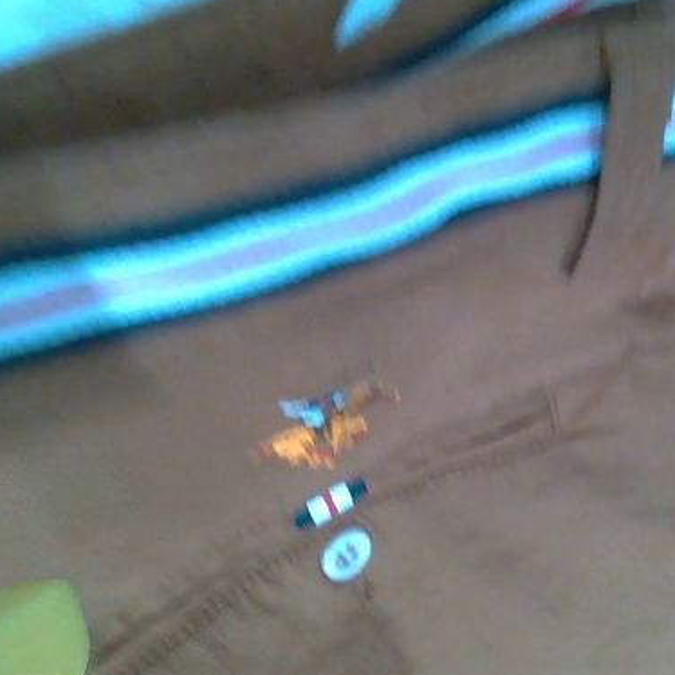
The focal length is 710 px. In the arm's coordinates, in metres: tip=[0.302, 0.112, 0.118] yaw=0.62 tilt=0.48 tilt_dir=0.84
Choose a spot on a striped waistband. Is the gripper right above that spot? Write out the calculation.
Striped waistband: pixel (230, 266)
Where the gripper would land: (256, 372)
Gap right in the image ≈ -0.004 m
Gap up in the image ≈ 0.029 m
Image right, in the arm's axes = (cos(yaw), sin(yaw)) = (cos(0.62), sin(0.62)) = (0.814, 0.581)
Image up, in the arm's axes = (-sin(yaw), cos(yaw)) = (-0.581, 0.814)
Move = gap right × image right + gap up × image up = -0.004 × (0.814, 0.581) + 0.029 × (-0.581, 0.814) = (-0.020, 0.021) m
Target = tip + move = (0.302, 0.112) + (-0.020, 0.021) = (0.282, 0.133) m
Distance to move = √((-0.020)² + 0.021²) = 0.029 m
Lined up (within 0.02 m)? 0.029 ≥ 0.02, so no
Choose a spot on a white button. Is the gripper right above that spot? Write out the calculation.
White button: pixel (347, 554)
Where the gripper would land: (256, 372)
Gap right in the image ≈ 0.023 m
Gap up in the image ≈ -0.063 m
Image right, in the arm's axes = (cos(yaw), sin(yaw)) = (cos(0.62), sin(0.62)) = (0.814, 0.581)
Image up, in the arm's axes = (-sin(yaw), cos(yaw)) = (-0.581, 0.814)
Move = gap right × image right + gap up × image up = 0.023 × (0.814, 0.581) + (-0.063) × (-0.581, 0.814) = (0.055, -0.038) m
Target = tip + move = (0.302, 0.112) + (0.055, -0.038) = (0.357, 0.074) m
Distance to move = √(0.055² + (-0.038)²) = 0.067 m
Lined up (within 0.02 m)? 0.067 ≥ 0.02, so no
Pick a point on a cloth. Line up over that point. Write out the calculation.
Cloth: pixel (591, 518)
Where the gripper would land: (256, 372)
Gap right in the image ≈ 0.109 m
Gap up in the image ≈ -0.071 m
Image right, in the arm's axes = (cos(yaw), sin(yaw)) = (cos(0.62), sin(0.62)) = (0.814, 0.581)
Image up, in the arm's axes = (-sin(yaw), cos(yaw)) = (-0.581, 0.814)
Move = gap right × image right + gap up × image up = 0.109 × (0.814, 0.581) + (-0.071) × (-0.581, 0.814) = (0.130, 0.006) m
Target = tip + move = (0.302, 0.112) + (0.130, 0.006) = (0.432, 0.118) m
Distance to move = √(0.130² + 0.006²) = 0.130 m
Already lined up (within 0.02 m)? 0.130 ≥ 0.02, so no
